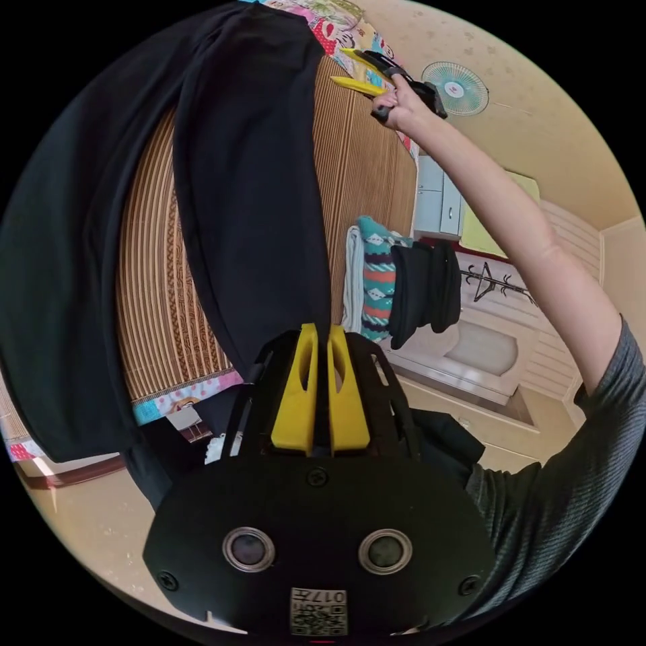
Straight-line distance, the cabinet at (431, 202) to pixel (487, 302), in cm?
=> approx. 129.3 cm
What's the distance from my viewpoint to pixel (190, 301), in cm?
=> approx. 22.3 cm
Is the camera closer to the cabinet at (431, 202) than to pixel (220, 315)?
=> nope
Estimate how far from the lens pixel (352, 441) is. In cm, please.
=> approx. 6.1 cm
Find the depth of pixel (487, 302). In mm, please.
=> approx. 1707 mm
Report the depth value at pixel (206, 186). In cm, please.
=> approx. 16.8 cm
